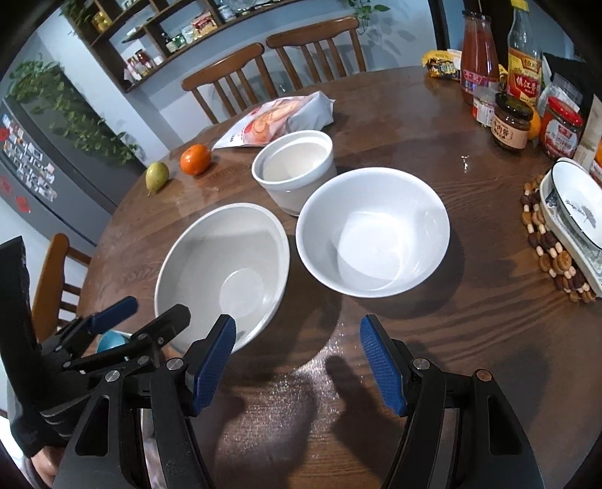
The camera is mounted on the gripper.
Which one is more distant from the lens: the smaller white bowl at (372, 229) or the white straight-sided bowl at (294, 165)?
the white straight-sided bowl
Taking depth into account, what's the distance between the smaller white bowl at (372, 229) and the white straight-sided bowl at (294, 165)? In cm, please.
~11.1 centimeters
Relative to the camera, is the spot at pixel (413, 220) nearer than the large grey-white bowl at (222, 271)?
yes
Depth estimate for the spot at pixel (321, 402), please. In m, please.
~0.154 meters
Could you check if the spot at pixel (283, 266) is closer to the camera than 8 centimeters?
no
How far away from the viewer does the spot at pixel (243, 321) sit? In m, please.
~0.206 meters
